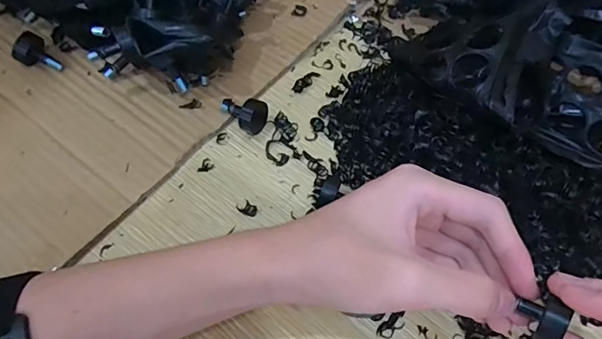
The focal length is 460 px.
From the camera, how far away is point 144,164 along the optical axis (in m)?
0.322

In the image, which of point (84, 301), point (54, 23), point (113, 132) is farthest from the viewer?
point (54, 23)

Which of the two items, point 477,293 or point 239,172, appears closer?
point 477,293

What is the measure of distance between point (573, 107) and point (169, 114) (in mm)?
291

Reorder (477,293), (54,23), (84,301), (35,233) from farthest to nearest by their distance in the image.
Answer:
(54,23) → (35,233) → (84,301) → (477,293)

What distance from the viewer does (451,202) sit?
0.218m

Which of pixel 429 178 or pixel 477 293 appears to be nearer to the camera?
pixel 477 293

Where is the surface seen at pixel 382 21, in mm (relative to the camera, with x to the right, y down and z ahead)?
(71, -128, 407)

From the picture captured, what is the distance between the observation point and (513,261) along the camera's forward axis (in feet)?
0.703

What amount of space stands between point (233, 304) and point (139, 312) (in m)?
0.044

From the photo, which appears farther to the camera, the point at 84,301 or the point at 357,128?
the point at 357,128

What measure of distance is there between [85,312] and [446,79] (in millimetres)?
261

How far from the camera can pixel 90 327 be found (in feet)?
0.689

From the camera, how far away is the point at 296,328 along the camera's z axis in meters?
0.270

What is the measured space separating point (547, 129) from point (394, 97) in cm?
10.6

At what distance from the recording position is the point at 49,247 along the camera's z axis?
0.942ft

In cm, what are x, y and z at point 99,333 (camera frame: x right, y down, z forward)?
(-9.4, 7.6, 21.0)

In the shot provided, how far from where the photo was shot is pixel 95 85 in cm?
36.1

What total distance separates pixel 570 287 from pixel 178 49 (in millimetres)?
283

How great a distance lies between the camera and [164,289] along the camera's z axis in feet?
0.697

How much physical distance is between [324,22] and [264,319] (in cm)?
25.8

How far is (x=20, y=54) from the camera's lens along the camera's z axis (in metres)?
0.361

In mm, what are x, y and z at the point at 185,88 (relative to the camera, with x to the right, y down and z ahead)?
(-87, -61, 349)
